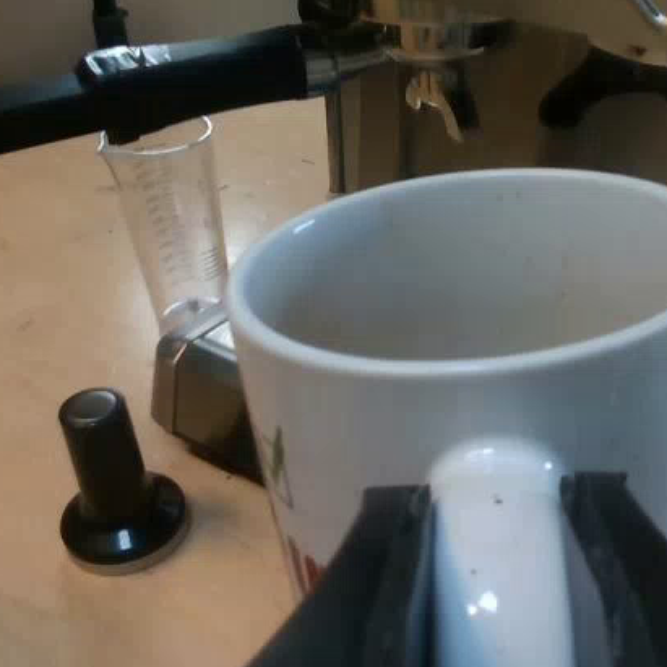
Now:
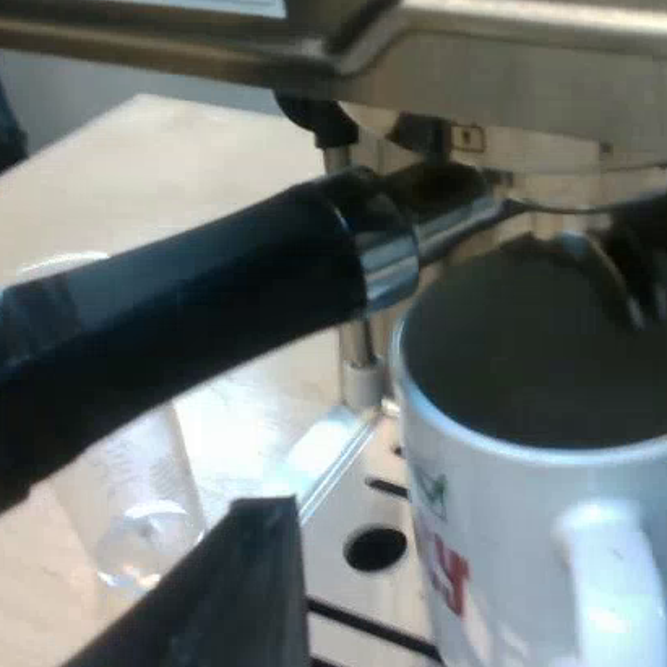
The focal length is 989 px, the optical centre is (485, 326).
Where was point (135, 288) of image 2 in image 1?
[198, 55]
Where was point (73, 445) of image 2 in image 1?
[162, 120]
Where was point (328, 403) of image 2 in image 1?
hidden
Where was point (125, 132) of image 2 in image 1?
hidden
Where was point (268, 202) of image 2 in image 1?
[267, 33]
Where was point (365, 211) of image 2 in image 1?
[312, 43]
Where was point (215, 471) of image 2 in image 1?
hidden
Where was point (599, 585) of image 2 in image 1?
hidden
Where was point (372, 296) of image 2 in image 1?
[311, 84]
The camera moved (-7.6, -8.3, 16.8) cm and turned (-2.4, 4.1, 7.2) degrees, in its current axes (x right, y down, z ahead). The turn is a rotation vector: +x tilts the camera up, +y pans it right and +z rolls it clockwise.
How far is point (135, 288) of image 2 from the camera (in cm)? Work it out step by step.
Match in image 1: (198, 55)
Lens distortion: small
Without the rotation = (198, 55) rotated by (2.4, -4.1, -7.2) degrees = (80, 47)
Disparity in y = 47 - 288 = -241 px
Pixels from centre = 47 - 326 = -279 px
Depth = (focal length * move down - pixels from centre * move ahead) / disparity = (989 * (-8.3) - (-279) * 16.8) / (-241) = (-8208.7 - (-4687.2)) / (-241) = -3521.5 / (-241) = 14.6 cm
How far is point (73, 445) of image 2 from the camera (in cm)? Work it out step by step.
Match in image 1: (162, 120)
Lens distortion: small
Without the rotation = (162, 120) rotated by (2.4, -4.1, -7.2) degrees = (51, 119)
Disparity in y = 119 - 445 = -326 px
Pixels from centre = 119 - 326 = -207 px
Depth = (focal length * move down - pixels from centre * move ahead) / disparity = (989 * (-8.3) - (-207) * 16.8) / (-326) = (-8208.7 - (-3477.6)) / (-326) = -4731.1 / (-326) = 14.5 cm
